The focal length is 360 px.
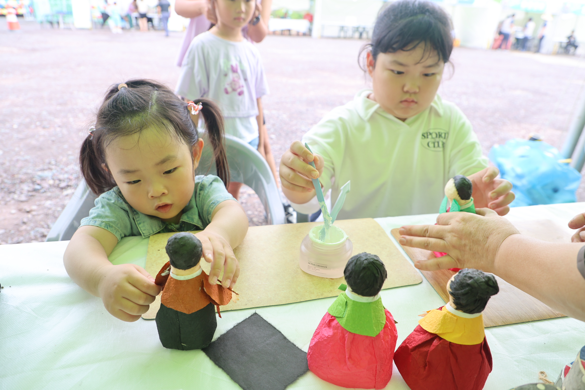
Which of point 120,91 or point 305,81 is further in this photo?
point 305,81

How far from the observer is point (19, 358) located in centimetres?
51

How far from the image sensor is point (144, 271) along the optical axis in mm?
558

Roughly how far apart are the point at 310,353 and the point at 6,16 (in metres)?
8.52

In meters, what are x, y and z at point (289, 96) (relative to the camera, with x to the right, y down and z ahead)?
(-0.03, -1.15, 4.20)

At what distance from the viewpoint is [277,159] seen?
3.00 m

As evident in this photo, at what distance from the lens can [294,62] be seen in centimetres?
556

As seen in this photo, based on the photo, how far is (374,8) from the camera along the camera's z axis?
22.3 ft

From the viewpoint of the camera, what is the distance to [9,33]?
19.1 ft

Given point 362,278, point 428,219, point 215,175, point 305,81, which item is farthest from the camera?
point 305,81

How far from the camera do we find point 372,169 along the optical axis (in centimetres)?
120

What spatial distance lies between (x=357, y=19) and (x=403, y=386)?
25.0ft

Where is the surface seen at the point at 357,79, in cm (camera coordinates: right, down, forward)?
(95, -167, 521)

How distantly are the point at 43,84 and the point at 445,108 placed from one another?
428 cm

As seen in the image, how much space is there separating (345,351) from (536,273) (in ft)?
0.88

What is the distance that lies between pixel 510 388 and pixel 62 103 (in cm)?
417

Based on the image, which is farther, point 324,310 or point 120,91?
point 120,91

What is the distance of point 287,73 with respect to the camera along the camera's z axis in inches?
195

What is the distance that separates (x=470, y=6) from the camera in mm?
6824

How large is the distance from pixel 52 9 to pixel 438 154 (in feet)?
24.8

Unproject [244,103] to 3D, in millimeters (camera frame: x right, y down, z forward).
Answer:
(-216, -411, 1616)

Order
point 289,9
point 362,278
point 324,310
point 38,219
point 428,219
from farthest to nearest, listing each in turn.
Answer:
point 289,9 > point 38,219 > point 428,219 > point 324,310 > point 362,278

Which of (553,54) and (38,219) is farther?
(553,54)
